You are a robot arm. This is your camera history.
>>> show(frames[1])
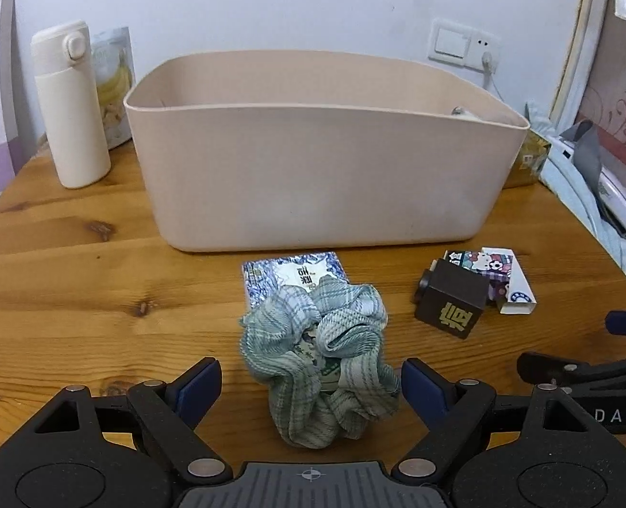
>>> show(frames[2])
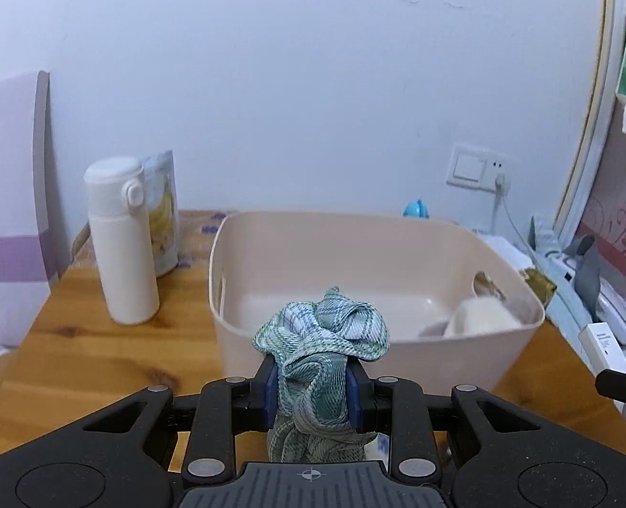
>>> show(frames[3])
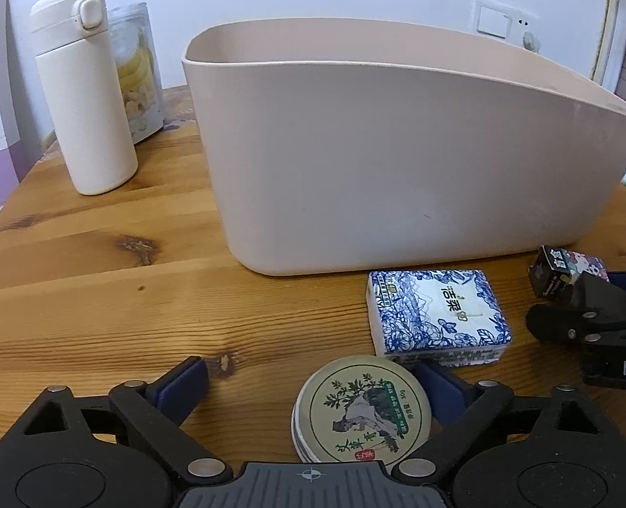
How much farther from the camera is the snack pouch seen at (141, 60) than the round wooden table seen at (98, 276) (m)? I'd say 0.113 m.
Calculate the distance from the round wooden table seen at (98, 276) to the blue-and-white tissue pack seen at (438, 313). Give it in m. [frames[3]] 0.199 m or so.
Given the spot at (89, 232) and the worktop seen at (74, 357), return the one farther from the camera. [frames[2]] Farther: the spot at (89, 232)
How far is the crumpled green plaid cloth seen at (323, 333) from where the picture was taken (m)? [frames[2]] I'd say 0.134 m.
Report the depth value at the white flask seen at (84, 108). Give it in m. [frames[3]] About 0.217 m from the camera.
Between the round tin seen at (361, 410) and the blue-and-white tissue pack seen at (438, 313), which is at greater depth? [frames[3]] The blue-and-white tissue pack, it's more distant.
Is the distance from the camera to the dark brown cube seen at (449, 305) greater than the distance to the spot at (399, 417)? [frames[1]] yes
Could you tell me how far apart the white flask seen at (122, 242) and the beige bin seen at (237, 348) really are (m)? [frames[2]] Estimated: 0.182 m.
